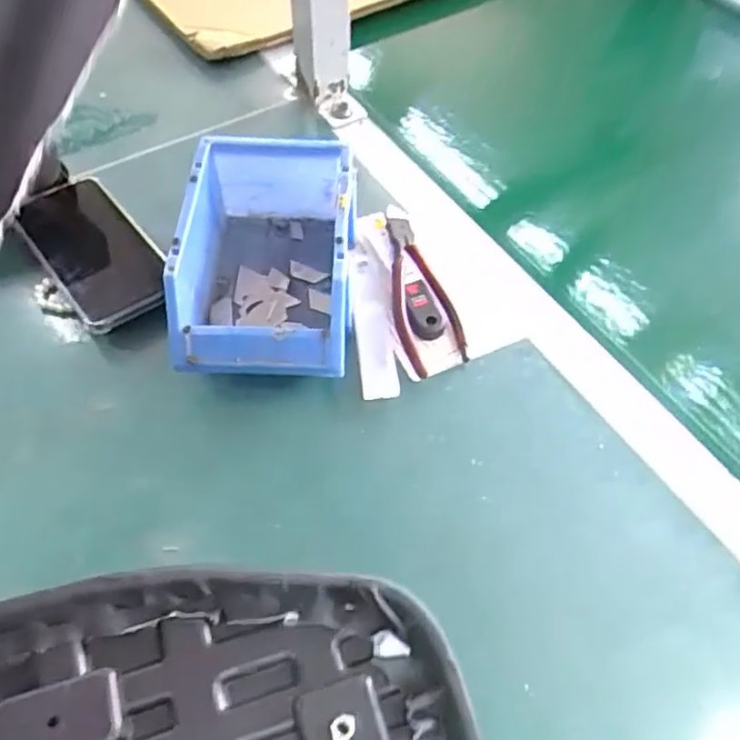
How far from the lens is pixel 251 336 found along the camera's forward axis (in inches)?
17.58

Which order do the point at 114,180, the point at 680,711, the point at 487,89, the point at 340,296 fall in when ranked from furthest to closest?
the point at 487,89, the point at 114,180, the point at 340,296, the point at 680,711

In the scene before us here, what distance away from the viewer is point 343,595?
31.5cm

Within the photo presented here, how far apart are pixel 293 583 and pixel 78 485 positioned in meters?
0.203

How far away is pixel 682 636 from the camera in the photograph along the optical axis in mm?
387

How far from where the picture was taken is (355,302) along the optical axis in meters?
0.503

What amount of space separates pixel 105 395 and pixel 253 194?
203mm

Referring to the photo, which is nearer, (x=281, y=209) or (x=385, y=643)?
(x=385, y=643)

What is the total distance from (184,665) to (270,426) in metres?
0.182

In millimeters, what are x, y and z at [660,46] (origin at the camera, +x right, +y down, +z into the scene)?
(567, -631, 1292)

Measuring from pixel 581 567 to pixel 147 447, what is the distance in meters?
0.290

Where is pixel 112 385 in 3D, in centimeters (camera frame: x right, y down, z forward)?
(-18.8, 1.1, 48.3)

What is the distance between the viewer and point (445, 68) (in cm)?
105.7

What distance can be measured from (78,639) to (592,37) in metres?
1.337

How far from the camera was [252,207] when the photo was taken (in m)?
0.564

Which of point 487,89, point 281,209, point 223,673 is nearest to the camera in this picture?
point 223,673

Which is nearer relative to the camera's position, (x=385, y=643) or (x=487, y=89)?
(x=385, y=643)

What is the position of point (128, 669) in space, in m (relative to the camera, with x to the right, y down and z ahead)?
(-0.108, 0.134, 0.296)

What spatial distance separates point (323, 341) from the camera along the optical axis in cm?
44.8

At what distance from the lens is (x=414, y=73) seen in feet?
3.390

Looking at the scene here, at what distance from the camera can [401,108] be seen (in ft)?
3.772

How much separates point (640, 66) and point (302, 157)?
1.116m

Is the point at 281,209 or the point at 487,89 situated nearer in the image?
the point at 281,209
